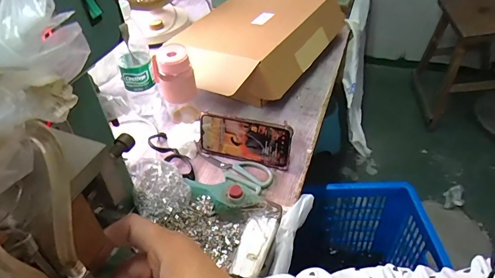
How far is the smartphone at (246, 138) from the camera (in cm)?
62.0
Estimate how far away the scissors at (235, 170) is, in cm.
61.6
